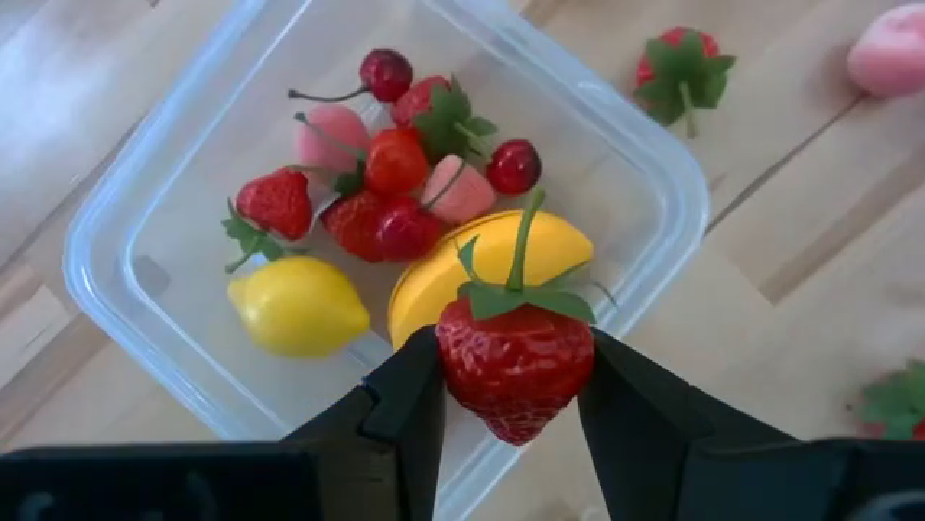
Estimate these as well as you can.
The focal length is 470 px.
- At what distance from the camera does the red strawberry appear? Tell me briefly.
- In this image, the depth of the red strawberry is roughly 85mm.
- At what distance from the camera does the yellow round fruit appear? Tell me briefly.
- In this image, the depth of the yellow round fruit is roughly 194mm.
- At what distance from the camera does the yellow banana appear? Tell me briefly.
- In this image, the depth of the yellow banana is roughly 184mm.
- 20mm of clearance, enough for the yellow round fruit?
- no
